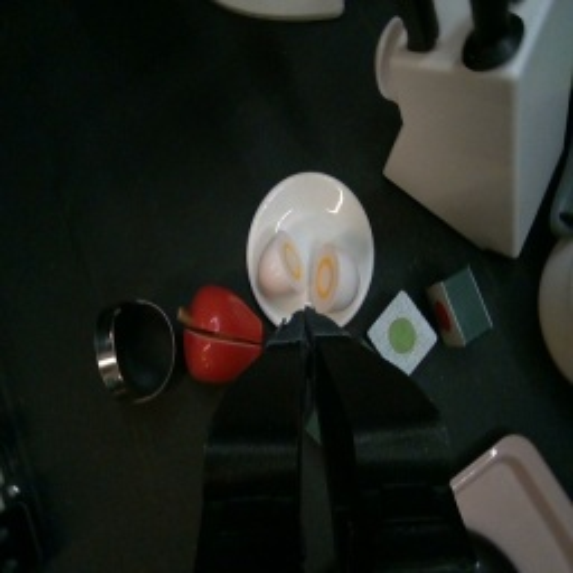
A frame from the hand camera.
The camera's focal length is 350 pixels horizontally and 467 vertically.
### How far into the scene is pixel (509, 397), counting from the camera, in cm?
26.5 cm

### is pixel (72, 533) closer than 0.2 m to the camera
no

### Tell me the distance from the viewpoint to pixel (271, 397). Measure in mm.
84 mm

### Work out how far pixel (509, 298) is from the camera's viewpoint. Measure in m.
0.273 m

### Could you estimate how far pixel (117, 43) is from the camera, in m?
0.334 m

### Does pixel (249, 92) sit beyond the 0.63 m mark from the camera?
no

